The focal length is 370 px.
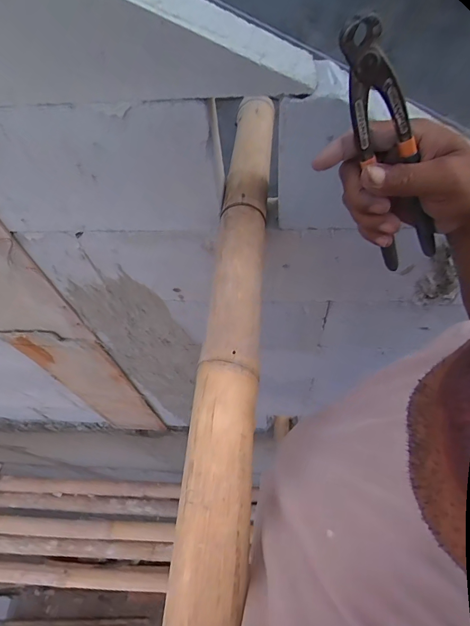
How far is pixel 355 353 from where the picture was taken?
93.8 centimetres

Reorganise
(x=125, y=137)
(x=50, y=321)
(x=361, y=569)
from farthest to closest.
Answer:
(x=50, y=321) > (x=125, y=137) > (x=361, y=569)

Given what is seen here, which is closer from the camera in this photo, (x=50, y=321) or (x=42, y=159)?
(x=42, y=159)

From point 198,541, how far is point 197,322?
1.871ft

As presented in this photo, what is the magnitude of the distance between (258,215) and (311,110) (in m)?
0.147

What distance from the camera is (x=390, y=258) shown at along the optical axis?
380 millimetres

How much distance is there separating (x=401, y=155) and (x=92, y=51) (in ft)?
1.028

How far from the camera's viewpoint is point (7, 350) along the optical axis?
1.051 meters

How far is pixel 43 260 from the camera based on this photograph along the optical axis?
2.194 ft

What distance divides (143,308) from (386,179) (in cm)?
58.8

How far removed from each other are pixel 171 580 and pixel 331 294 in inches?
21.43

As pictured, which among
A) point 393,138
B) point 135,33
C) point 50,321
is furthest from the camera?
point 50,321

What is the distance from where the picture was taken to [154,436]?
69.26 inches

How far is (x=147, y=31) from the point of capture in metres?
0.351

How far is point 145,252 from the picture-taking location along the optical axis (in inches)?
24.95

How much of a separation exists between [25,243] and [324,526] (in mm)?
623

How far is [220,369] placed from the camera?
14.81 inches

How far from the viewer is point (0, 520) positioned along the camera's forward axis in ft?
4.648

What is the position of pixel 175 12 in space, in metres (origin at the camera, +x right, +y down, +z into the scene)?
(-0.056, -0.281, 0.346)

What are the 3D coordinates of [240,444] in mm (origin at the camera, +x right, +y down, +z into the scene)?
(5, 123, 346)

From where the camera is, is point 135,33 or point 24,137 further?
point 24,137

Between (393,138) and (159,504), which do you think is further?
(159,504)

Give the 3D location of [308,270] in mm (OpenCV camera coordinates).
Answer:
(130, -75, 654)
